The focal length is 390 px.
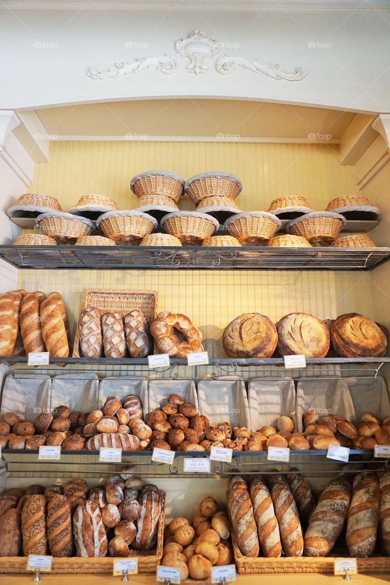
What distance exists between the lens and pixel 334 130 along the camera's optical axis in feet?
9.50

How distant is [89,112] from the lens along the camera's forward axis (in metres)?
2.73

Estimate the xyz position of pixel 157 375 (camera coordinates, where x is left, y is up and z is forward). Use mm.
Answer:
(247, -553, 2592)

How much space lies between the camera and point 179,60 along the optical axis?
8.14ft

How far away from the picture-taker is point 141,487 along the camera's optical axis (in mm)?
2305

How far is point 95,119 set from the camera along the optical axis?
9.19 ft

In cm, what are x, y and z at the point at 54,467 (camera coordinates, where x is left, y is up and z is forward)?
(90, -112, 250)

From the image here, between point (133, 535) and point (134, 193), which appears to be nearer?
point (133, 535)

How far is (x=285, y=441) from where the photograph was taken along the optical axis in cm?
214

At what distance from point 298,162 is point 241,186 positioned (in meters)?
0.66

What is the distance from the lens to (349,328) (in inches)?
90.9

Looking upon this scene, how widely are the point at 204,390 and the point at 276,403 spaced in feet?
1.57

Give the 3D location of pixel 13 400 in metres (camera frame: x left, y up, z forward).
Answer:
(1.16, -0.69, 2.49)

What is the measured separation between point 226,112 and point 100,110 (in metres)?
0.88

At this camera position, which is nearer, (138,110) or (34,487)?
(34,487)

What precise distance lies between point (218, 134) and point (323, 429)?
7.16 ft

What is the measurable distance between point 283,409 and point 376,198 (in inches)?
61.7

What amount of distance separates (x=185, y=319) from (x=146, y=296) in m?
0.36

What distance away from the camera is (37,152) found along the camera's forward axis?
2.86 meters

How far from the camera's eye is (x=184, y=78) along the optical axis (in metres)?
2.48
